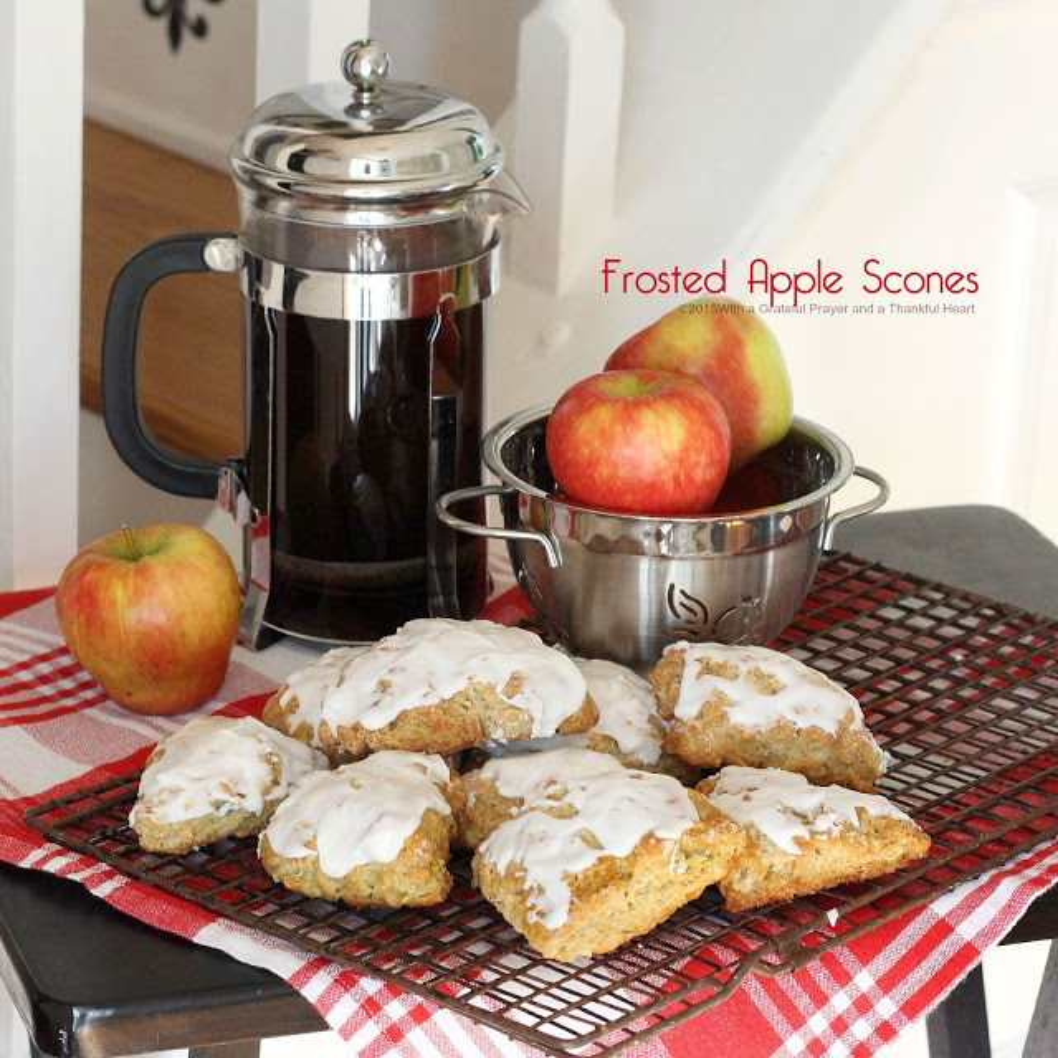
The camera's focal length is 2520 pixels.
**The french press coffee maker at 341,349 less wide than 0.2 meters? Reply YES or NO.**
YES

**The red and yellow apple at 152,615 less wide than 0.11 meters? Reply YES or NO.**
YES

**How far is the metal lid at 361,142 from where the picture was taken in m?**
0.957 meters

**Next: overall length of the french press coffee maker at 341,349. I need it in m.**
0.238 meters

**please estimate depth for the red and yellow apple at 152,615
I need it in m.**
0.961 meters

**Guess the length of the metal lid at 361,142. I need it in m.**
0.099 meters

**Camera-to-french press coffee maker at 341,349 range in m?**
0.991 meters

